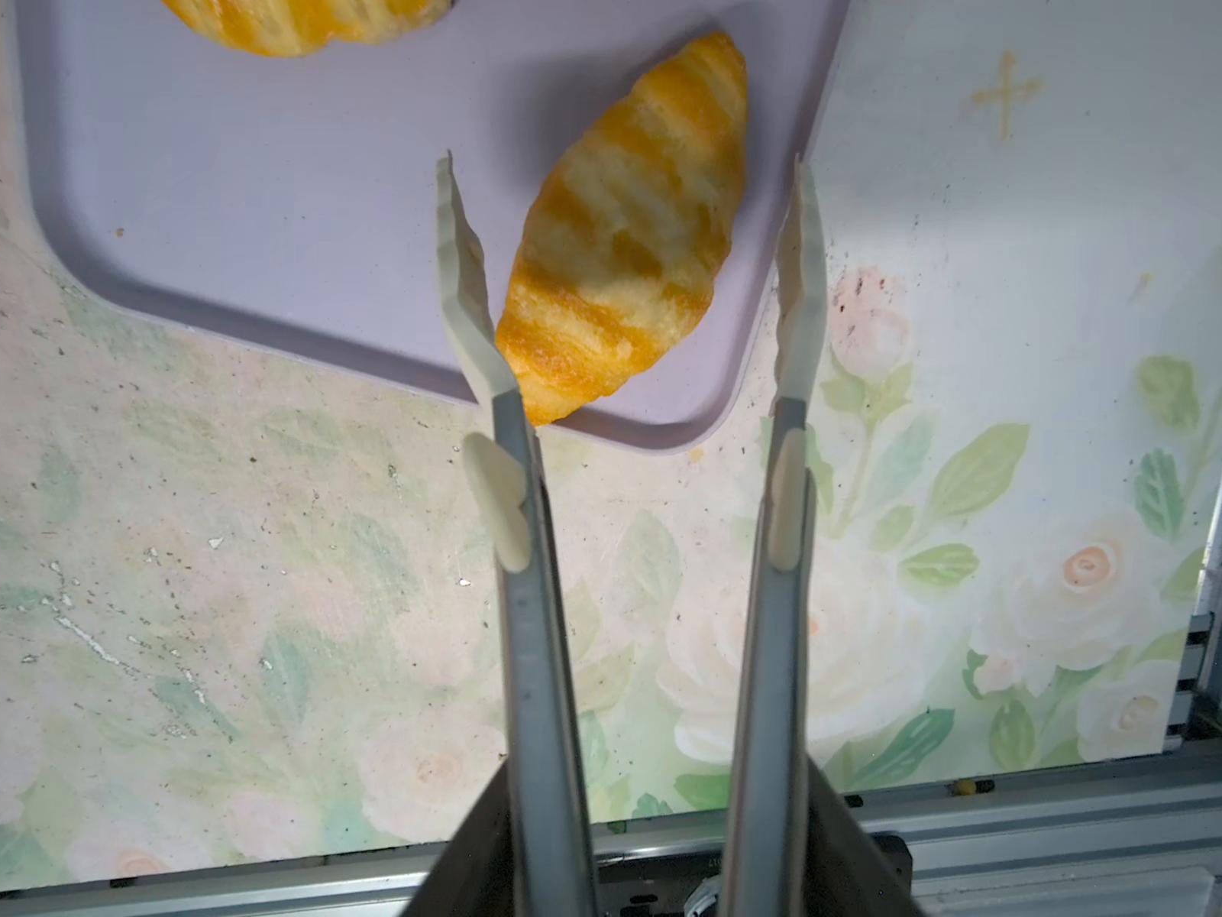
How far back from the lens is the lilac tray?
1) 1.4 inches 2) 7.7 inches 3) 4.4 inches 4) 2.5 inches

2) 7.7 inches

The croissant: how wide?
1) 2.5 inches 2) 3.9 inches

1) 2.5 inches

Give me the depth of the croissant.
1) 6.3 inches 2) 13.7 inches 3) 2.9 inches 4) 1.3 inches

1) 6.3 inches

